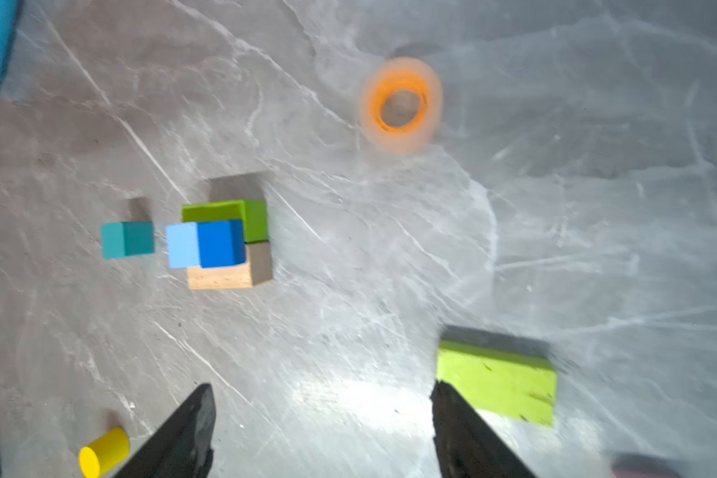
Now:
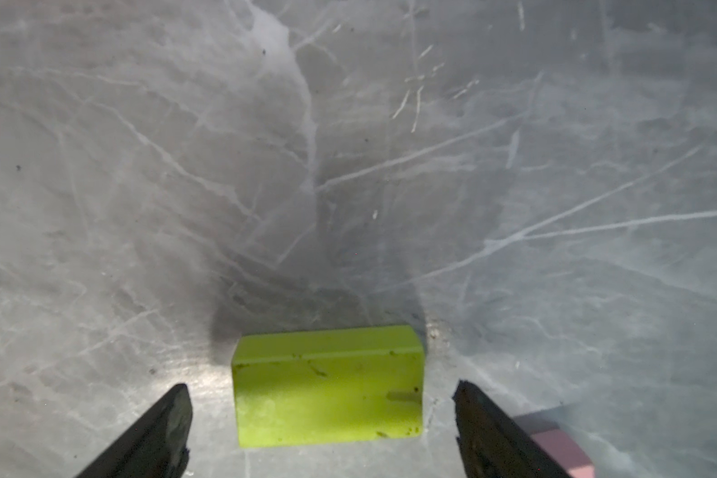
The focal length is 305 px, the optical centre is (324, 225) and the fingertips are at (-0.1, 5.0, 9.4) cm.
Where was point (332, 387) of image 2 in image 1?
[494, 378]
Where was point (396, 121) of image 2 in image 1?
[547, 239]
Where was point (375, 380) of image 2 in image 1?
[521, 381]
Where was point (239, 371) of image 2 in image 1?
[442, 353]
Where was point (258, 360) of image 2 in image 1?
[452, 351]
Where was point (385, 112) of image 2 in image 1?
[540, 233]
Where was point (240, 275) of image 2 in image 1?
[443, 306]
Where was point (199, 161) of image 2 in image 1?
[431, 246]
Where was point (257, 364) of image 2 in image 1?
[451, 353]
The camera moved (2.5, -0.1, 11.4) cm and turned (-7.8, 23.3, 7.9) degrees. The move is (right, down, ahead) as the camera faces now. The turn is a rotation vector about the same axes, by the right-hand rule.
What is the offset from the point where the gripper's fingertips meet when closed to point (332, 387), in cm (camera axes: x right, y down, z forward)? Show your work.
Match in image 1: (494, 378)
Lens distortion: small, but non-square pixels can throw off triangulation
Depth by eye ≈ 9.6 cm
Right of the camera ≈ 0.3 cm
Down from the camera ≈ 4.8 cm
From the fingertips = (right, down, depth) - fingertips = (0.3, 4.8, 9.6) - (-0.1, 5.0, 9.4) = (0.4, -0.2, 0.2) cm
Would closing now pinch that exact spot? yes
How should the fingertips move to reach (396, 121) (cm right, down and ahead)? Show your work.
Match in image 1: (547, 239)
Lens distortion: small, but non-square pixels can throw off triangulation
Depth by eye ≈ 9.7 cm
Right of the camera ≈ 2.3 cm
Down from the camera ≈ -3.1 cm
From the fingertips = (right, down, depth) - fingertips = (2.3, -3.1, 9.7) - (-0.1, 5.0, 9.4) = (2.4, -8.1, 0.3) cm
Would closing now pinch that exact spot? no
